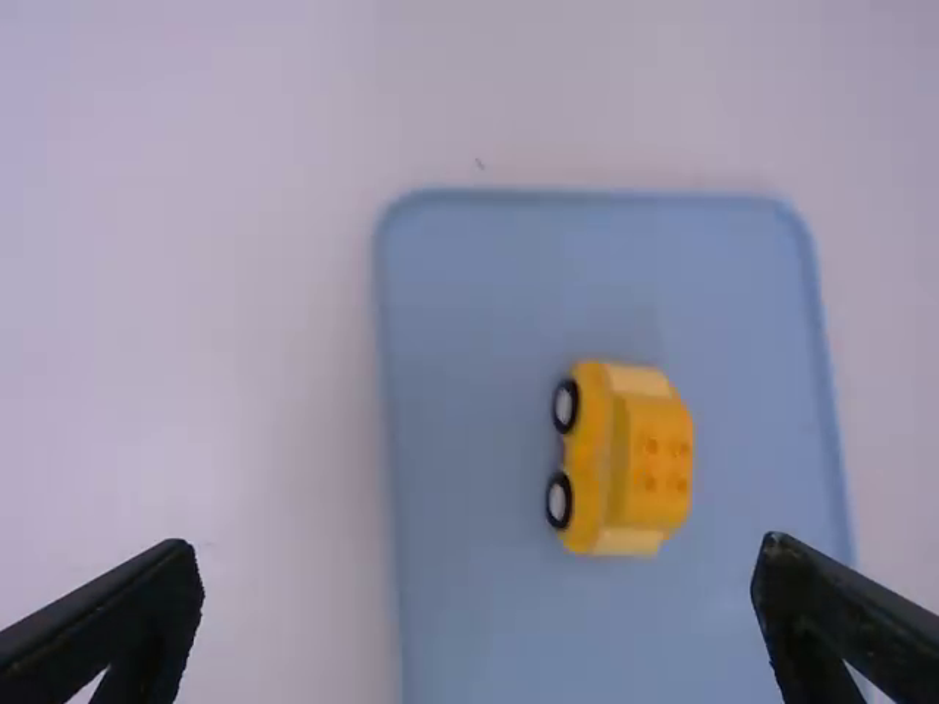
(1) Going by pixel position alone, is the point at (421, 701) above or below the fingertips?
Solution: below
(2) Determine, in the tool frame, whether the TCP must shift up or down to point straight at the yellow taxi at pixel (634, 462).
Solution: down
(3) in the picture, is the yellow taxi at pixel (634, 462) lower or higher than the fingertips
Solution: higher
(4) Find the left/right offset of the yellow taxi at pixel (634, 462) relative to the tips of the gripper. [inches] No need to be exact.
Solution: right by 3 in
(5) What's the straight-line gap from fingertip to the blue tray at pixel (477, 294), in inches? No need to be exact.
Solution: around 9 in
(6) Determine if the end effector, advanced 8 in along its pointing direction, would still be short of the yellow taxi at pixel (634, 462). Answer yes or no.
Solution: no
